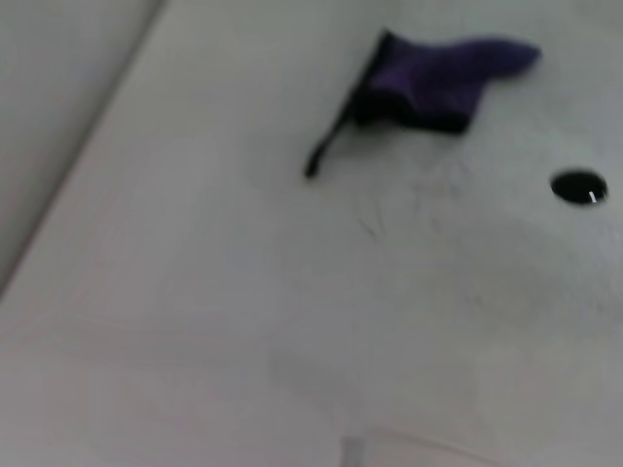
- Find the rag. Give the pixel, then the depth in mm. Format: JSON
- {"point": [438, 80], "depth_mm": 444}
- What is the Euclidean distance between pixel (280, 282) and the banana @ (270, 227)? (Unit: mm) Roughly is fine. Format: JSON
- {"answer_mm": null}
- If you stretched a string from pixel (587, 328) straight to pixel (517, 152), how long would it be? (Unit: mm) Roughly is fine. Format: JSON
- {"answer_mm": 130}
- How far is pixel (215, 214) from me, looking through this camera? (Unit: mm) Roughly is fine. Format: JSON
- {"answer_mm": 416}
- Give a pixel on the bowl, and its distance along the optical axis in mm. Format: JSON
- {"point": null, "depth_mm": null}
